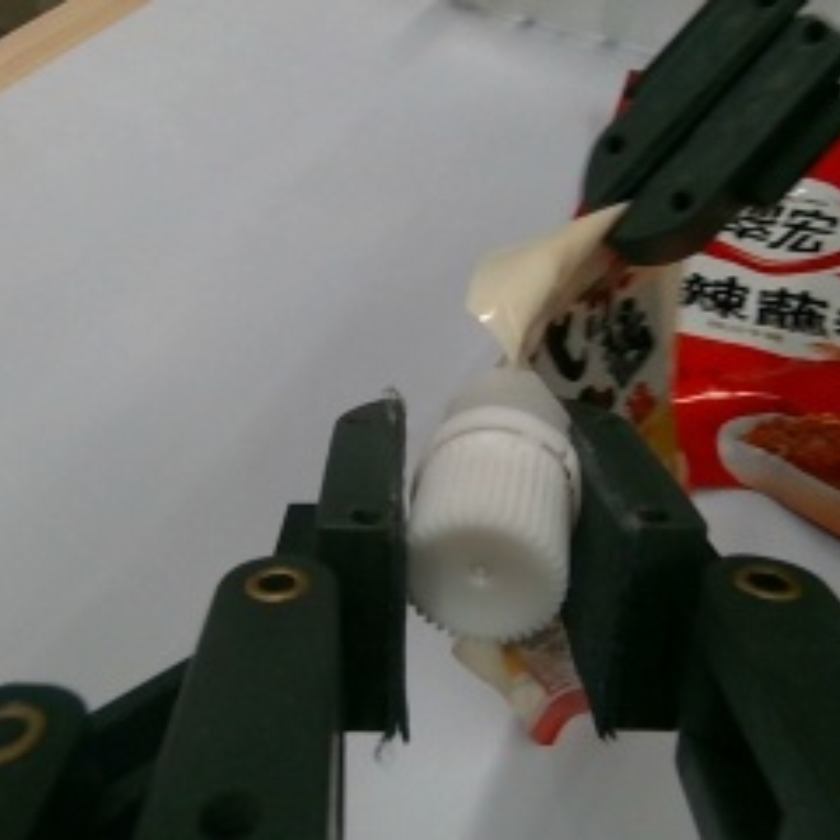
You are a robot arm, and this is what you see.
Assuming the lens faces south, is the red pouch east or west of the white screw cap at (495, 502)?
West
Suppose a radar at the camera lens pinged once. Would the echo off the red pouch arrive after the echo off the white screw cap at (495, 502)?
Yes
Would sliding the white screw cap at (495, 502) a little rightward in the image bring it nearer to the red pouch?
Yes
